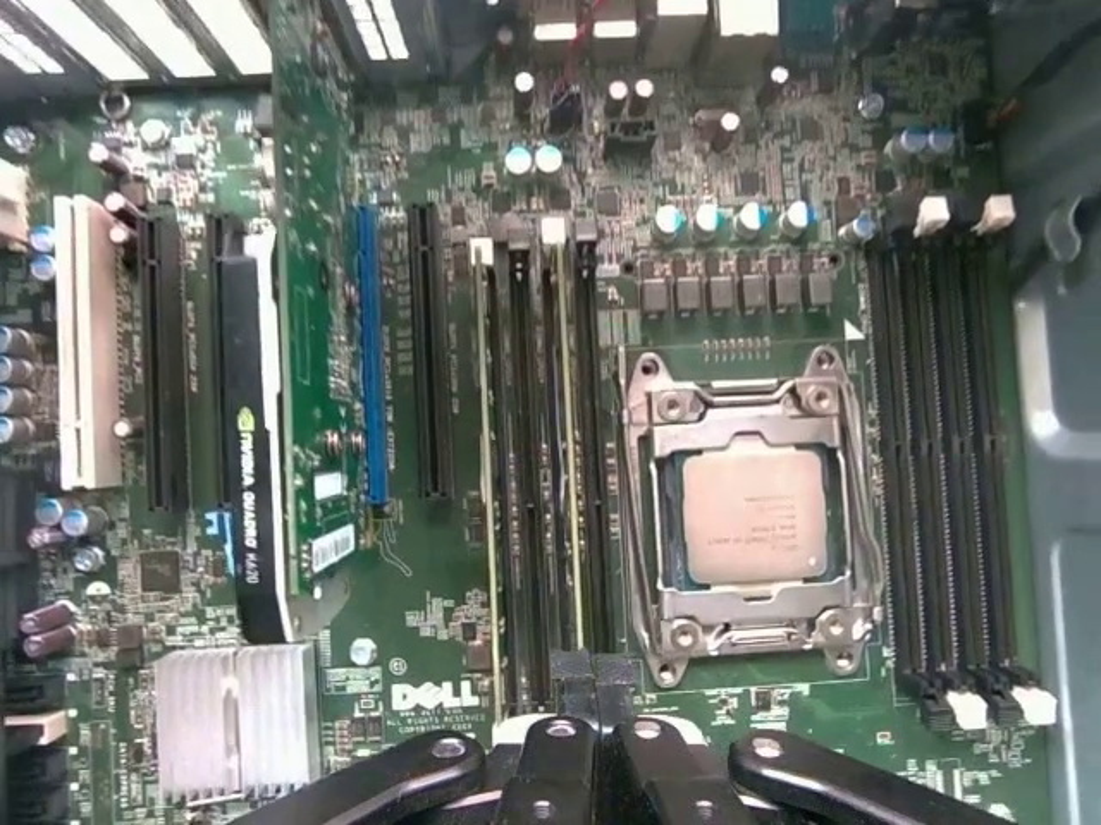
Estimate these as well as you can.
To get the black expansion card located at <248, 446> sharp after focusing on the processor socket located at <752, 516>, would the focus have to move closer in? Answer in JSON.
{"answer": "yes"}

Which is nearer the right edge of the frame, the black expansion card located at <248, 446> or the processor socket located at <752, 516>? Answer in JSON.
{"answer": "the processor socket"}

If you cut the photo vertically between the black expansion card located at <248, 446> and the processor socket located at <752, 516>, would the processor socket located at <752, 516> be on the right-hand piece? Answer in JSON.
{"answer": "yes"}

